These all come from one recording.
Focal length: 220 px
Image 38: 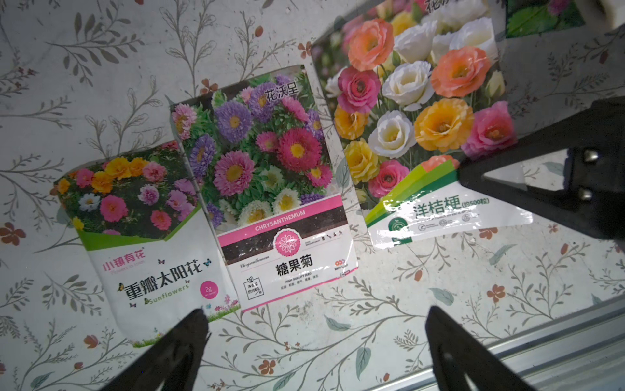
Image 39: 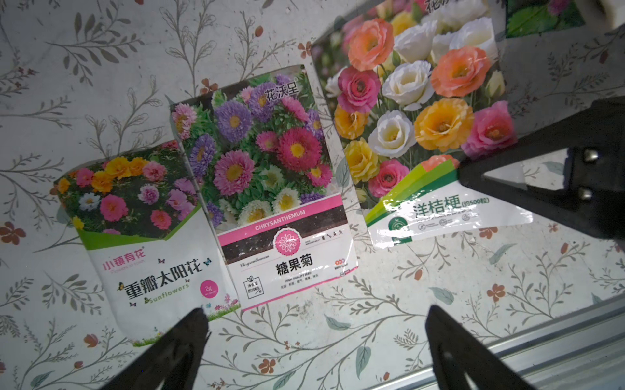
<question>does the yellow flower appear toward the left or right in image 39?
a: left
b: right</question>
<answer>b: right</answer>
